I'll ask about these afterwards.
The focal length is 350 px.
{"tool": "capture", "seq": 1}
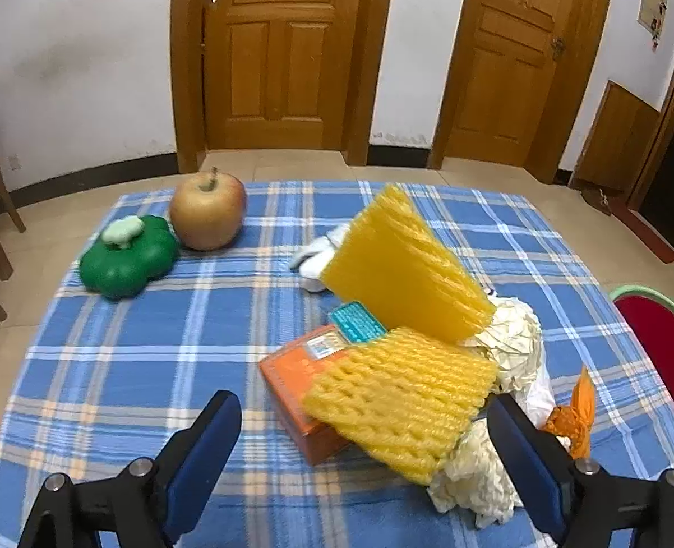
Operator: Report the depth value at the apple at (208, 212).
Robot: 257 mm
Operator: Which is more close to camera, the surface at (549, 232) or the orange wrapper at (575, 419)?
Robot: the orange wrapper at (575, 419)
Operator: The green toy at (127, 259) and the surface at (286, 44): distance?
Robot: 1712 mm
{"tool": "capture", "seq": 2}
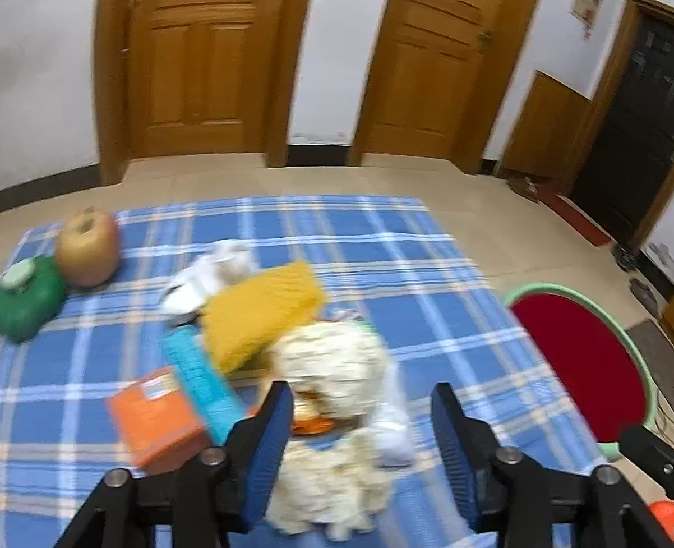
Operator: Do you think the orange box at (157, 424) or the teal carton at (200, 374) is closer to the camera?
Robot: the orange box
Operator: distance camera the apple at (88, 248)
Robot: 231 mm
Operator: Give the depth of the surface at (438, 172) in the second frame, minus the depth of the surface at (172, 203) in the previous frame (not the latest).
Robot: 1824 mm
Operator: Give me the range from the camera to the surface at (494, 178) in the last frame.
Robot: 2249 mm
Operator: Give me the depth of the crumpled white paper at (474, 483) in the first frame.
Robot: 120 mm
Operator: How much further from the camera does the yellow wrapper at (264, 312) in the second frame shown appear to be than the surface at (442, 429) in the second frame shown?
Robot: 98 mm
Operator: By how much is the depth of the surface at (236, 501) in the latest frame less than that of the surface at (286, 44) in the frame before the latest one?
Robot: 1421 mm
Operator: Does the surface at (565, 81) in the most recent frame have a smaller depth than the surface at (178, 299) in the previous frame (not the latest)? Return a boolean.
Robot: false
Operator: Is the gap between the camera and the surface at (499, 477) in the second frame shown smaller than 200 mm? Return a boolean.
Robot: true
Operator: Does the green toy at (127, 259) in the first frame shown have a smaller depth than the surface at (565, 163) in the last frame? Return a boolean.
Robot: true
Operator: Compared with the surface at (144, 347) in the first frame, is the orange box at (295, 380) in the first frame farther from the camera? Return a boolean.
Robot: false
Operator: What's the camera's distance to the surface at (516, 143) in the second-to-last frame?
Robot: 1995 mm
